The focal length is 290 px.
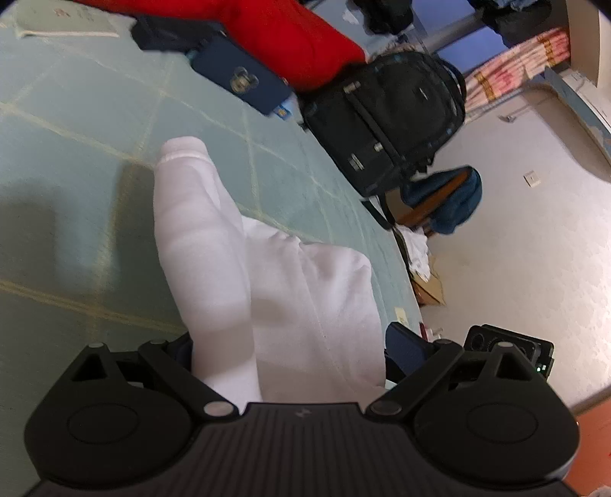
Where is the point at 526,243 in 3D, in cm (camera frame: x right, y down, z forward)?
(128.2, -9.0, 126.9)

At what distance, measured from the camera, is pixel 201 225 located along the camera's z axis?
0.13 meters

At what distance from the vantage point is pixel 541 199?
4.018ft

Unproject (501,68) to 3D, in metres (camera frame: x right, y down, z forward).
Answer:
(1.384, -1.320, 1.276)

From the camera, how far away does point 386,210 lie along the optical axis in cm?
86.6

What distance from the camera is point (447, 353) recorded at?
0.09 meters

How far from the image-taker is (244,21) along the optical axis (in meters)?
0.45

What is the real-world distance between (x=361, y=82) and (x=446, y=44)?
2569 millimetres

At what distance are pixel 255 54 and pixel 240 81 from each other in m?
0.18

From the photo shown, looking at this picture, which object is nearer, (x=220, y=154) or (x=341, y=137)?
(x=220, y=154)

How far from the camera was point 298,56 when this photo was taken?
58.1 cm

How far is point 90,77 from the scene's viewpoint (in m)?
0.21

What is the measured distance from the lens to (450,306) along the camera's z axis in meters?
1.53

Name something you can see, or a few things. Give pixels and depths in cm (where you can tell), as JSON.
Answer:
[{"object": "white garment", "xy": [290, 290]}, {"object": "red quilt", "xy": [290, 34], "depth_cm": 53.3}, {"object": "pale green checked bed cover", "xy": [76, 152], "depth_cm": 17.8}, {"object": "navy pouch", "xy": [240, 77], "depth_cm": 43.0}, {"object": "black backpack", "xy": [386, 118], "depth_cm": 63.9}]

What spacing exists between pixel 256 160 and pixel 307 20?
619 millimetres

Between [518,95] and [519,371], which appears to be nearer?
[519,371]

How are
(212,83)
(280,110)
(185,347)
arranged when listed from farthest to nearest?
(280,110) → (212,83) → (185,347)

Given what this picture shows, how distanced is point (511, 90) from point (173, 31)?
83.90 inches
